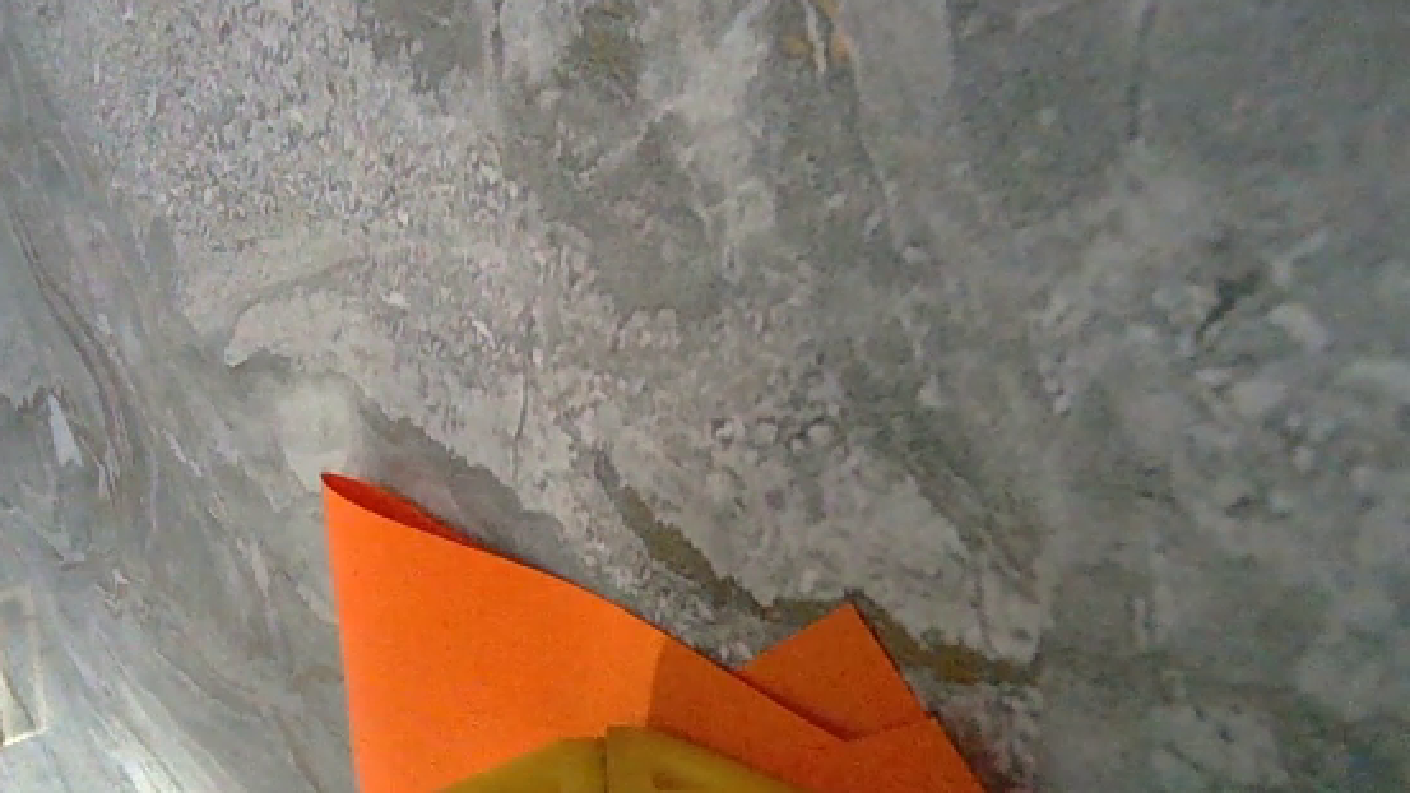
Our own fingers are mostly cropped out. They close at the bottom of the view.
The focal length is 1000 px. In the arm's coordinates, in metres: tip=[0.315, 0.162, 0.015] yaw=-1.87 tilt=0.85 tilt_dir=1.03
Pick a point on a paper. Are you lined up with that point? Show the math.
Paper: at (495, 664)
Going straight down, the gripper lands at: (631, 770)
Error right in the image ≈ -0.019 m
Error up in the image ≈ 0.005 m
Image right, in the arm's axes = (cos(yaw), sin(yaw)) = (cos(-1.87), sin(-1.87)) = (-0.295, -0.956)
Image up, in the arm's axes = (-sin(yaw), cos(yaw)) = (0.956, -0.295)
Move = error right × image right + error up × image up = -0.019 × (-0.295, -0.956) + 0.005 × (0.956, -0.295) = (0.010, 0.017) m
New position = tip + move = (0.315, 0.162) + (0.010, 0.017) = (0.325, 0.179) m
Length of the move = √(0.010² + 0.017²) = 0.01972 m
Lined up (within 0.02 m)? 0.01972 < 0.02, so yes
